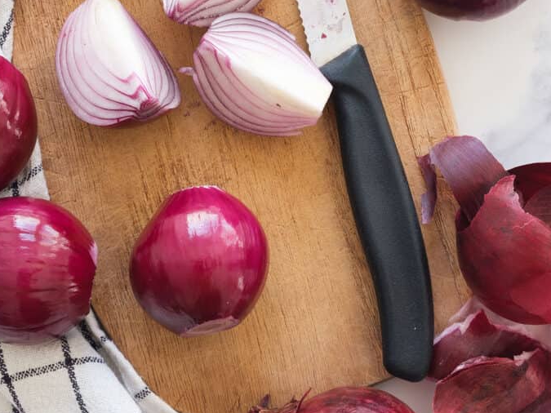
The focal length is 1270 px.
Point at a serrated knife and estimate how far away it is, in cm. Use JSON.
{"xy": [348, 91], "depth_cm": 46.0}
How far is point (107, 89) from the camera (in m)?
0.45
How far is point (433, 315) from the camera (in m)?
0.47
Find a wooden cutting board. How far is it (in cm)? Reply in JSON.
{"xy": [211, 151], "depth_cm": 47.2}
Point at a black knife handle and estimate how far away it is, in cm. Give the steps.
Position in the image: (384, 215)
Opposite edges: (348, 50), (419, 379)
Apparent size = sqrt((419 - 348)**2 + (379 - 50)**2) = 337 px
Real size ~ 12.1 cm
Depth = focal length * real size / apparent size = 1270 * 12.1 / 337 = 45.6 cm
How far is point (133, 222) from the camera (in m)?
0.47
